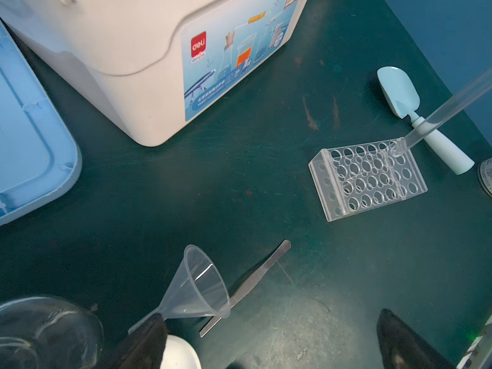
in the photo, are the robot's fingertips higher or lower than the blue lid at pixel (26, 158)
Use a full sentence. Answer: In the photo, the robot's fingertips appear lower than the blue lid at pixel (26, 158).
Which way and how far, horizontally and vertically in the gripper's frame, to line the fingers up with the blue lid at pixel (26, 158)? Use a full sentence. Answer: In the gripper's frame, pointing the fingers straight at the blue lid at pixel (26, 158) calls for a shift of 20.8 cm left and 3.2 cm up.
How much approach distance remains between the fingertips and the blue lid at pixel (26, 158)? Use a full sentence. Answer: The remaining forward travel before the fingers are even with the blue lid at pixel (26, 158) is 11.8 cm.
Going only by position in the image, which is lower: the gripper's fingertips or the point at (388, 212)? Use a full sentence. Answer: In the image, the gripper's fingertips appear lower than the point at (388, 212).
